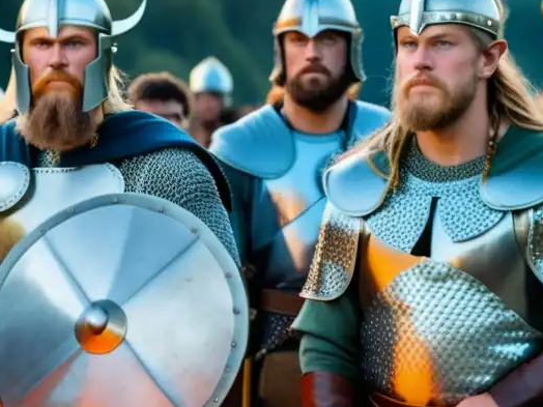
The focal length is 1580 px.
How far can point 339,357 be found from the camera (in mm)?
3227

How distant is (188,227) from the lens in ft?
11.0

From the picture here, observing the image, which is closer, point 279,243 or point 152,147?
point 152,147

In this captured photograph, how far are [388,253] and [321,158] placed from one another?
5.25 feet

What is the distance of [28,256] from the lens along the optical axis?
11.1ft

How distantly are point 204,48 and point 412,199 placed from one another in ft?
74.8

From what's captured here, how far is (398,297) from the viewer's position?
123 inches

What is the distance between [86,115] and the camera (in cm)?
357

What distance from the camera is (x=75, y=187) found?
11.5 ft

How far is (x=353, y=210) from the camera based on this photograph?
3.20 metres

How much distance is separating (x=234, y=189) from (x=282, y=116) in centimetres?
34

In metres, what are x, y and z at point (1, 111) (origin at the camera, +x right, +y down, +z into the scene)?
(-0.67, -0.23, 3.92)

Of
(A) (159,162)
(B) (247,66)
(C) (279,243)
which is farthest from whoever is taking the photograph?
(B) (247,66)

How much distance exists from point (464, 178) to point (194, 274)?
61 cm

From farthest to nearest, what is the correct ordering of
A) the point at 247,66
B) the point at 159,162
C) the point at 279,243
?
1. the point at 247,66
2. the point at 279,243
3. the point at 159,162

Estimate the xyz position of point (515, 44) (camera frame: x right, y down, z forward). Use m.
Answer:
(2.81, -1.84, 18.61)

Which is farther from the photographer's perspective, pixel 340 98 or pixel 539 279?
pixel 340 98

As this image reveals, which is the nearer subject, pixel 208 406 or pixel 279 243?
pixel 208 406

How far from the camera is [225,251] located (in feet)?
11.0

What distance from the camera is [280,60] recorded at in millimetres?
5074

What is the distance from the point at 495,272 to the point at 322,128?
1.86m

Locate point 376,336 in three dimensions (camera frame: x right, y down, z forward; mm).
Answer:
(209, 264, 3165)

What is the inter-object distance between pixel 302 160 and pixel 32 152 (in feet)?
4.14
